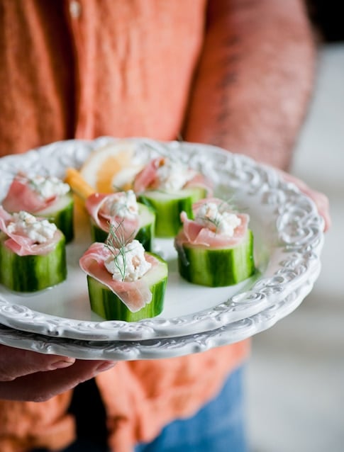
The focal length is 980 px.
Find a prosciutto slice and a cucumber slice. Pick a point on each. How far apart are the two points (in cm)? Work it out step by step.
Prosciutto slice: at (120, 288), depth ≈ 57.6 cm
Cucumber slice: at (118, 307), depth ≈ 57.4 cm
Offset in the image plane ≈ 1.1 cm
Depth offset = 57.6 - 57.4 = 0.2 cm
Straight-line distance = √(offset in the image plane² + depth offset²) = √(1.1² + 0.2²) = 1.1 cm
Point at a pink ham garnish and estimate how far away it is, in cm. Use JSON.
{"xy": [153, 179], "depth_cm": 69.2}
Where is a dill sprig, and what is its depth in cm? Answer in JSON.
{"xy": [118, 246], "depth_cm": 60.8}
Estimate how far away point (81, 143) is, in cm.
73.9
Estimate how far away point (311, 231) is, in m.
0.63
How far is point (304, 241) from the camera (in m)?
0.62
